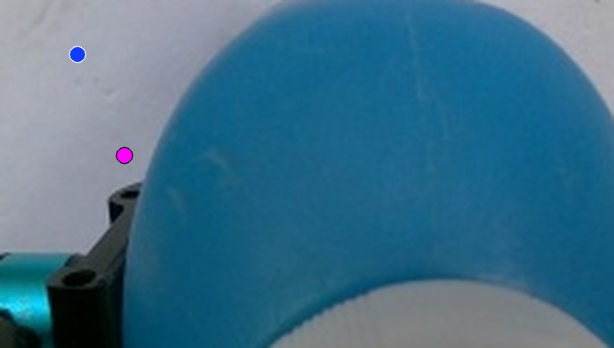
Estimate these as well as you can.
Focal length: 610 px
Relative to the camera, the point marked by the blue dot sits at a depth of 209 mm.
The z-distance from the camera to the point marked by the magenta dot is 217 mm.
